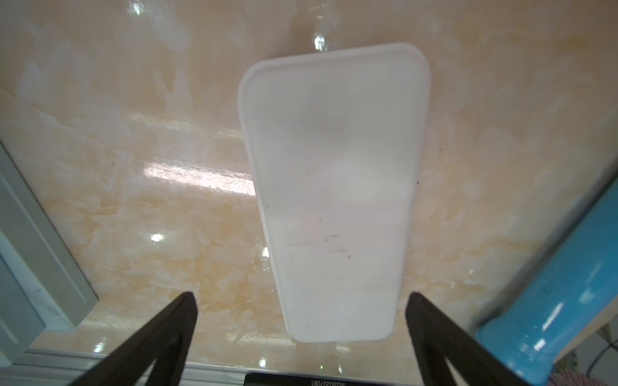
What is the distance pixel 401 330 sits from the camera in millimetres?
225

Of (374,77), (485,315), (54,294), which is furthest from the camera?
(485,315)

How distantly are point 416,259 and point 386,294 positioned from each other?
46 mm

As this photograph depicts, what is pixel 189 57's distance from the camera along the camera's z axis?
11.5cm

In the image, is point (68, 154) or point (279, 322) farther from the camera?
point (279, 322)

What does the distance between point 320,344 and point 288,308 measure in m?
0.11

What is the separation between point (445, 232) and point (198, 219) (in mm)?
190

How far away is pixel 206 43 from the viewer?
112mm

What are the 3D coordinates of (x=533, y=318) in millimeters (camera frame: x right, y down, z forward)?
(188, 101, 175)

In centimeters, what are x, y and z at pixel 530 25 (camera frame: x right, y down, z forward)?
(11.6, -7.5, 10.8)

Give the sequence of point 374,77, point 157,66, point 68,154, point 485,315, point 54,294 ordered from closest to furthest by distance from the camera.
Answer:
point 374,77 → point 157,66 → point 68,154 → point 54,294 → point 485,315

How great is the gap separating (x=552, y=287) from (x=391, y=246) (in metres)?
0.14

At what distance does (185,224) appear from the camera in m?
0.17

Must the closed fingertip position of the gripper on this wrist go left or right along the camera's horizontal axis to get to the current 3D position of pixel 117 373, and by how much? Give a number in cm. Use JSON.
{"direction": "left", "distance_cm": 5.0}

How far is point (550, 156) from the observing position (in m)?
0.14

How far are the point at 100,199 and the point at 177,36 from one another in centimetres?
12.3

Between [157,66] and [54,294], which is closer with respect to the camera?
[157,66]

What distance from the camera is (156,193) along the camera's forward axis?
0.15 m

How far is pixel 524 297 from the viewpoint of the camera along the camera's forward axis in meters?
0.18

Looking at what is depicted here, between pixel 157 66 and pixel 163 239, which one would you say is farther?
pixel 163 239

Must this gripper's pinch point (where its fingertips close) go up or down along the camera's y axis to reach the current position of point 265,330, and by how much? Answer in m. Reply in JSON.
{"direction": "down", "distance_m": 0.091}

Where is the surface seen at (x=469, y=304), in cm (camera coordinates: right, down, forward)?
(16.1, 10.7, 20.7)

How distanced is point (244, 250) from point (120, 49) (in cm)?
14.1

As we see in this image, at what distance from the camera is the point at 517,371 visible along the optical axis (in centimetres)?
18.3

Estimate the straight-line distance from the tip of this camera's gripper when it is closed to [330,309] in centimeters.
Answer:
8.1

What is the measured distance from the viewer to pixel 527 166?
14.3cm

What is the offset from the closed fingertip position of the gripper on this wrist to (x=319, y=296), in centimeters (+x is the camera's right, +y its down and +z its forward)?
(1.2, 2.4, 6.1)
